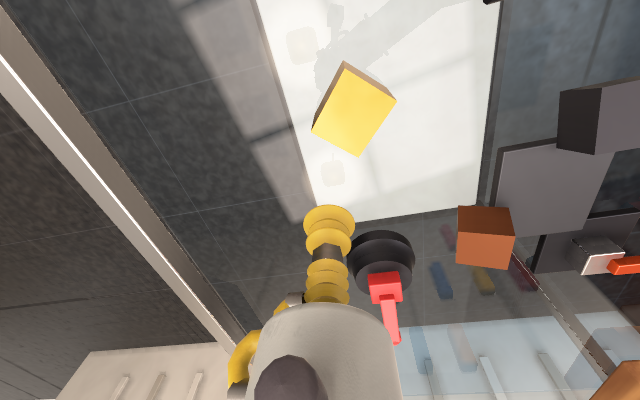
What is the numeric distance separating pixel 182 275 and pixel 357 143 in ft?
0.940

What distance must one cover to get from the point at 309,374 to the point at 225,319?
0.429 meters

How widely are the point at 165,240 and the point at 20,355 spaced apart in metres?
3.959

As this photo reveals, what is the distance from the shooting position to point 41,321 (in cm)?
220.1

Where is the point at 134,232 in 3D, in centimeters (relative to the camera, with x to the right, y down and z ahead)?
(-21.0, 3.7, 29.1)

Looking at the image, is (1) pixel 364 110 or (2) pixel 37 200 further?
(2) pixel 37 200

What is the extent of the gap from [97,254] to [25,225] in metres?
0.407

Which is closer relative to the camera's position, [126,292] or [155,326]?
[126,292]

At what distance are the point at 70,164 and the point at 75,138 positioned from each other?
0.027 metres

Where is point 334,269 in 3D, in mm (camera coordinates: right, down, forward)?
(5, 26, 96)

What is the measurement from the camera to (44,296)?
1.983 meters

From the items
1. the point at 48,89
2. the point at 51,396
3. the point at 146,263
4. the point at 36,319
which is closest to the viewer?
the point at 48,89

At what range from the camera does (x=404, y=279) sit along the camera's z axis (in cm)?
31.1

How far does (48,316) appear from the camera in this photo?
214.9cm

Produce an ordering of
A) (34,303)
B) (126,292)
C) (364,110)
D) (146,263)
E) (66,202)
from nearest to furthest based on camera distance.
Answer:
(364,110) → (66,202) → (146,263) → (126,292) → (34,303)

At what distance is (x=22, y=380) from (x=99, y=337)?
1.844 meters

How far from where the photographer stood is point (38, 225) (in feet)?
5.094

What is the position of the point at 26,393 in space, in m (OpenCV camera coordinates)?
(-3.693, 2.435, 3.237)

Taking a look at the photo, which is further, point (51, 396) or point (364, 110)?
point (51, 396)

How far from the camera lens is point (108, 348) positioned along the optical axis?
2.426 m

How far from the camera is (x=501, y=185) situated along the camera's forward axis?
26.6 centimetres

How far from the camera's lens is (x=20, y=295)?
1.991 m

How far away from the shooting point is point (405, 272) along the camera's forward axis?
30.4cm
